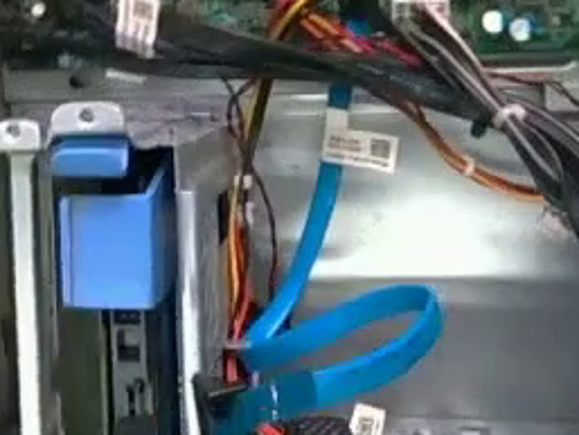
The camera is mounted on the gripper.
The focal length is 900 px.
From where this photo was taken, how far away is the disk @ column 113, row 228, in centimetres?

Around 20.4 centimetres.

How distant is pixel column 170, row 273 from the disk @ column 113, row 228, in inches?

About 0.8 inches, straight-line.

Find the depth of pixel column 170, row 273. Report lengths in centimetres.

About 21.7 centimetres.

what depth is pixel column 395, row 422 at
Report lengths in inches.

It's 14.5 inches away.

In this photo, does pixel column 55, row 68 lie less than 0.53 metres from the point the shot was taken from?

Yes

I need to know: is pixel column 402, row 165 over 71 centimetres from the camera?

No

